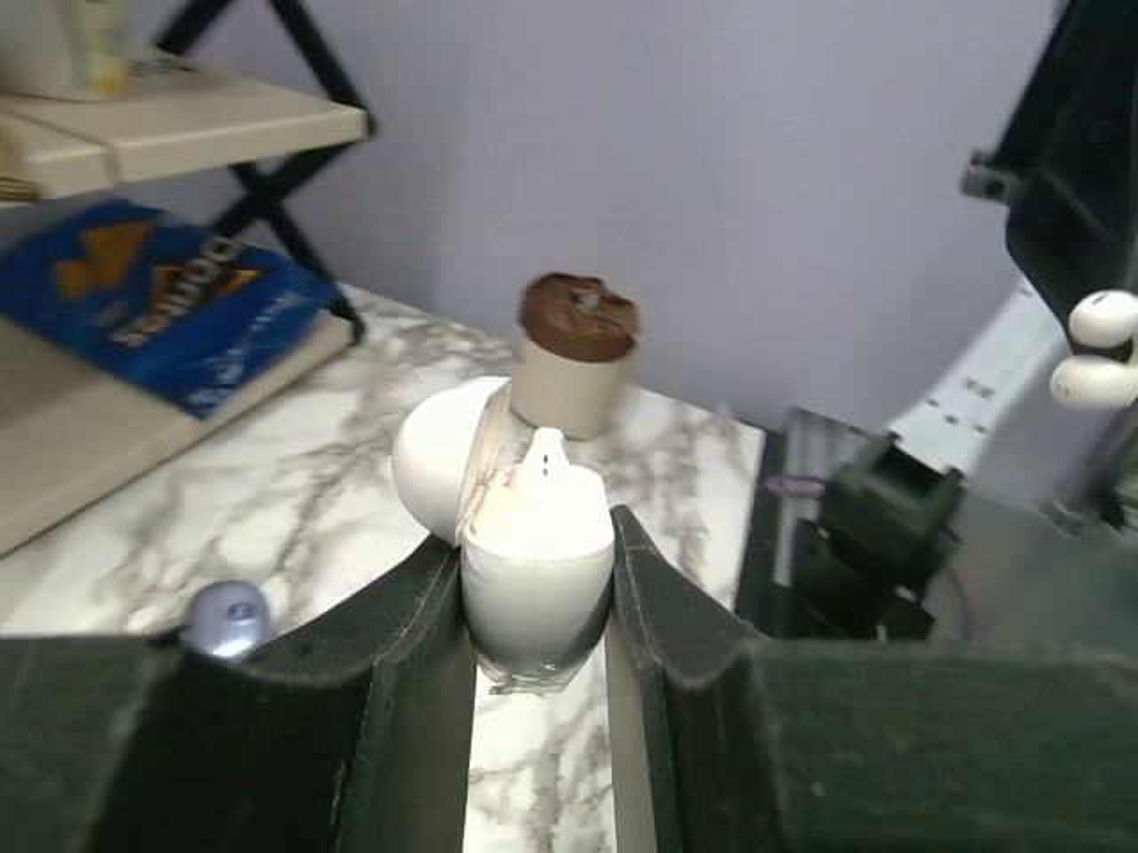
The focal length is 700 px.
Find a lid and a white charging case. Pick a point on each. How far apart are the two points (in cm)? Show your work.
Lid: at (445, 452), depth: about 10.2 cm
White charging case: at (530, 523), depth: about 10.5 cm
Gap across the image: about 1.6 cm
Depth gap = 10.5 - 10.2 = 0.3 cm
Distance = sqrt(gap across the image^2 + depth gap^2) = sqrt(1.6^2 + 0.3^2) = 1.6 cm
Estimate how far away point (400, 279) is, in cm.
83.9
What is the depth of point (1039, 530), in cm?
69.5
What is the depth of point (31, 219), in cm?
61.8
